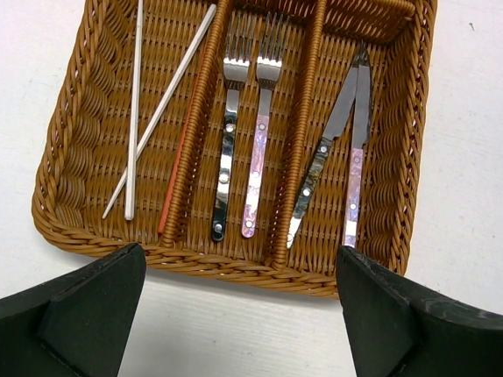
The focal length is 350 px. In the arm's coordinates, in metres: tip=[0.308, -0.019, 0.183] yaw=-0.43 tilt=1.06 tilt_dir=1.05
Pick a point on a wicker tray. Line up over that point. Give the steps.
Wicker tray: at (85, 155)
Going straight down, the gripper lands at: (220, 261)
Gap right in the picture ≈ -0.116 m
Gap up in the picture ≈ 0.090 m
Picture right, in the arm's axes = (cos(yaw), sin(yaw)) = (cos(-0.43), sin(-0.43)) = (0.909, -0.417)
Picture up, in the arm's axes = (-sin(yaw), cos(yaw)) = (0.417, 0.909)
Move = gap right * picture right + gap up * picture up = -0.116 * (0.909, -0.417) + 0.090 * (0.417, 0.909) = (-0.068, 0.130) m
Target = tip + move = (0.308, -0.019) + (-0.068, 0.130) = (0.240, 0.111) m
Distance to move = sqrt((-0.068)^2 + 0.130^2) = 0.147 m
Lined up to begin with (within 0.02 m)? 0.147 >= 0.02, so no
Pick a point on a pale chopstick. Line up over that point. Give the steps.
Pale chopstick: at (194, 43)
Going straight down, the gripper lands at: (220, 261)
Gap right in the picture ≈ -0.028 m
Gap up in the picture ≈ 0.206 m
Picture right, in the arm's axes = (cos(yaw), sin(yaw)) = (cos(-0.43), sin(-0.43)) = (0.909, -0.417)
Picture up, in the arm's axes = (-sin(yaw), cos(yaw)) = (0.417, 0.909)
Move = gap right * picture right + gap up * picture up = -0.028 * (0.909, -0.417) + 0.206 * (0.417, 0.909) = (0.060, 0.199) m
Target = tip + move = (0.308, -0.019) + (0.060, 0.199) = (0.368, 0.180) m
Distance to move = sqrt(0.060^2 + 0.199^2) = 0.208 m
Lined up to begin with (within 0.02 m)? 0.208 >= 0.02, so no
